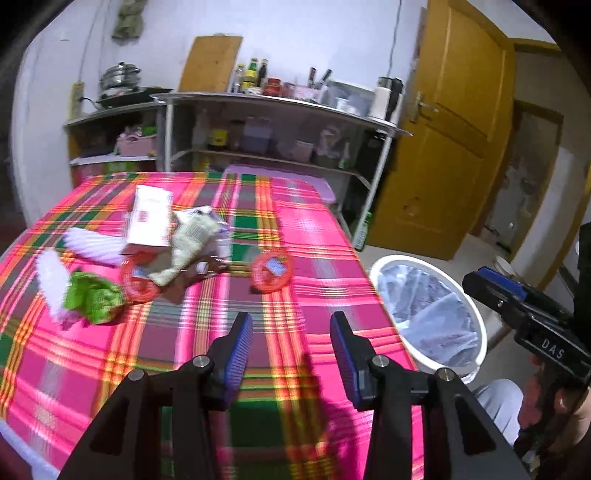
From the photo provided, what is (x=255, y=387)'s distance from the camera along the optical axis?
144 mm

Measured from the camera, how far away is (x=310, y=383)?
0.506ft

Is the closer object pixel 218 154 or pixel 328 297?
pixel 328 297

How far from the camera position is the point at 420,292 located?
1.332ft

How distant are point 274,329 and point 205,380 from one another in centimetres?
12.6

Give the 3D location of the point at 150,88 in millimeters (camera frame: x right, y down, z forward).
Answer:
(-678, -810, 687)

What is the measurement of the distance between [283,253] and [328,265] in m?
0.08

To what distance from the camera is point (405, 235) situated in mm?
1311

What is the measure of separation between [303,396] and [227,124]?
4.268 feet

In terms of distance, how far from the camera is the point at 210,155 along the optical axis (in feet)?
3.90

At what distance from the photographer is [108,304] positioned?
14.5 centimetres

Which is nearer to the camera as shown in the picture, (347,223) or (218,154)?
(218,154)

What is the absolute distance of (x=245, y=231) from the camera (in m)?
0.31

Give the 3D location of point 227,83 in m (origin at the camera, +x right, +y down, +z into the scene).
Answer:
(-0.371, -0.988, 0.964)

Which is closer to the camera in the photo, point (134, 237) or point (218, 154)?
point (134, 237)

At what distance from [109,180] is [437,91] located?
143.4 centimetres

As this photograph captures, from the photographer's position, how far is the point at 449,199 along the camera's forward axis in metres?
1.16

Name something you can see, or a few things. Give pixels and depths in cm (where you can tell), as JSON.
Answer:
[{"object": "red ring", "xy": [272, 271]}, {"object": "tablecloth", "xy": [303, 236], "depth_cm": 32.2}]
